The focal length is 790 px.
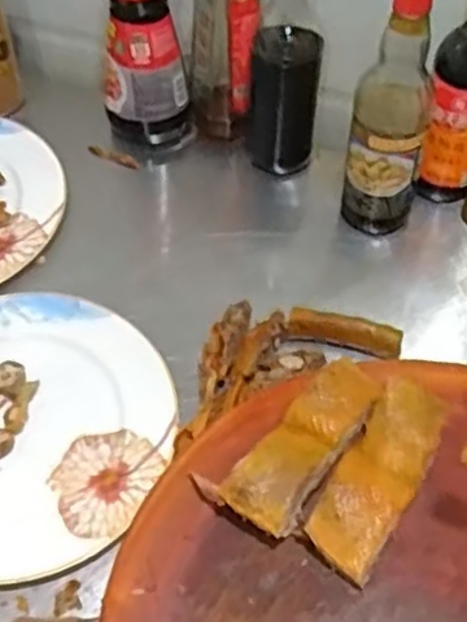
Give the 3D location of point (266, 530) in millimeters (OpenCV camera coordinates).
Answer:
(20, 135, 481)

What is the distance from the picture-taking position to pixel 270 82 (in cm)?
73.3

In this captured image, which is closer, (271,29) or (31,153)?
(271,29)

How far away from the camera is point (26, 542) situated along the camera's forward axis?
56.5 cm

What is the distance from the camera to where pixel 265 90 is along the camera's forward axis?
0.75 meters

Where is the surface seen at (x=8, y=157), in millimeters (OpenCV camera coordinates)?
(-231, -157, 818)

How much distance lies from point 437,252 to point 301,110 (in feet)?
0.60

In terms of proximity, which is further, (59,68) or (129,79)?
(59,68)

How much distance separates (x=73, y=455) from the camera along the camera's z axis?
2.013ft

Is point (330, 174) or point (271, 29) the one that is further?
point (330, 174)

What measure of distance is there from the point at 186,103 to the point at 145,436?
1.205ft

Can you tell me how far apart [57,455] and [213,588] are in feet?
0.63

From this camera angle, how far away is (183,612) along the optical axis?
1.550 feet

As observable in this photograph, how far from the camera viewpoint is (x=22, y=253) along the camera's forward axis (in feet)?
2.40

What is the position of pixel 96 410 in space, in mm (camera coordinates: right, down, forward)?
(-111, 80, 635)

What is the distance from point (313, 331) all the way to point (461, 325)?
0.13 metres

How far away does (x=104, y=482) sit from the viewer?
594 millimetres

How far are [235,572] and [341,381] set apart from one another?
150 mm

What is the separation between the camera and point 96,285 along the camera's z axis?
751 millimetres

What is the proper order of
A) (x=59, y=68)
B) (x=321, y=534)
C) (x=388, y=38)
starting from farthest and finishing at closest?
(x=59, y=68) > (x=388, y=38) > (x=321, y=534)

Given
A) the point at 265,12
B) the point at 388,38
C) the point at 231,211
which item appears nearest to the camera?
the point at 388,38

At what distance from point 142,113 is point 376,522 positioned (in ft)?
1.61

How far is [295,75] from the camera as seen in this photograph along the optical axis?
71.8 cm
